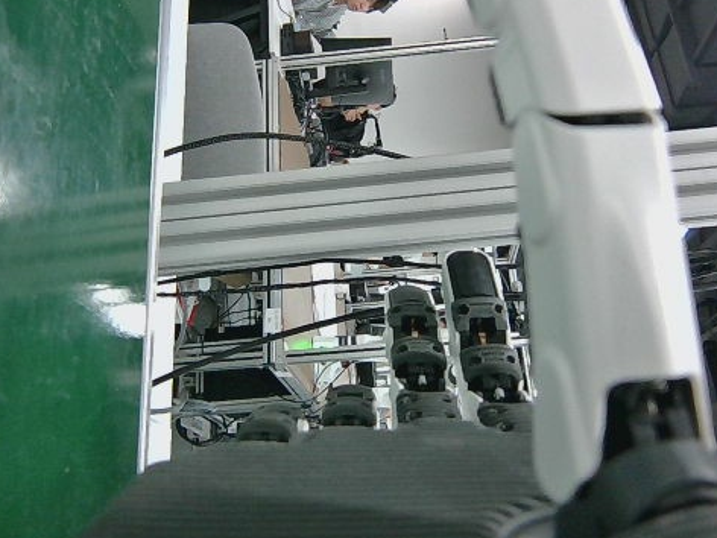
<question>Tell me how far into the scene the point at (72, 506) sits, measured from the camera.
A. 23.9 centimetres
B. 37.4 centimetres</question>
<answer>A</answer>
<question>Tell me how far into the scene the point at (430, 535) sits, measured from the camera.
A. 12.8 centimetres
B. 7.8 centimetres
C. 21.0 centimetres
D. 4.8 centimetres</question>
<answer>B</answer>
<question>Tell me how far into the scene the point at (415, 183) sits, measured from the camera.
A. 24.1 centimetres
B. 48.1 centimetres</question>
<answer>B</answer>
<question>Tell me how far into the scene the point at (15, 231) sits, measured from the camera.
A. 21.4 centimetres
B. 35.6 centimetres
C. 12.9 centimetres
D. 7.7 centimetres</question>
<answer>A</answer>
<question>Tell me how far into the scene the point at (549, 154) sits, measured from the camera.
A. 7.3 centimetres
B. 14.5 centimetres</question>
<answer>A</answer>
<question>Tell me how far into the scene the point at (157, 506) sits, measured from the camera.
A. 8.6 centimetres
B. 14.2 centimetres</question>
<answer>A</answer>
